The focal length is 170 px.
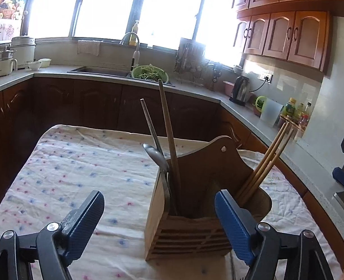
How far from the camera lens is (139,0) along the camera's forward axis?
1.351 m

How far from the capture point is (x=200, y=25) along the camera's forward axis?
1586 millimetres

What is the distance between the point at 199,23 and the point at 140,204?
190.3cm

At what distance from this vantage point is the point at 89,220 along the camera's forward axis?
82 mm

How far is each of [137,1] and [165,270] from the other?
6.641 ft

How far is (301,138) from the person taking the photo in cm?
82.1

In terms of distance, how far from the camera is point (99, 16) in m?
1.369

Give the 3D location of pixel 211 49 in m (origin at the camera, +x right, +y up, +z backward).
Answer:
(0.460, 1.007, -1.716)

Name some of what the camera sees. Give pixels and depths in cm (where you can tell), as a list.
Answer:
- sink (101, 70)
- cloth-covered table (67, 175): 30.8 cm
- metal spoon (156, 155): 19.6 cm
- wooden utensil holder (188, 228): 17.3 cm
- kettle (240, 90): 128.4 cm
- green colander (149, 72): 134.8 cm

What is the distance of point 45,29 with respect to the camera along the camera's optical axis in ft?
4.124

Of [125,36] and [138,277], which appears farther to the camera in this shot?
[125,36]

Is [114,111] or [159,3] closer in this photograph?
[114,111]

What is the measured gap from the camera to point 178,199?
0.644 feet

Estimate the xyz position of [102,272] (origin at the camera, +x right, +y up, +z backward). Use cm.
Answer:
(-9.0, -17.9, -17.0)

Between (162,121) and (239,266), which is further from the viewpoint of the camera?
(162,121)

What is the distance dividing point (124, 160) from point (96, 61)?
4.636ft

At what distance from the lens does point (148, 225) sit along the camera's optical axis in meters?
0.227

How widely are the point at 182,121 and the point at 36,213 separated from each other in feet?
3.774
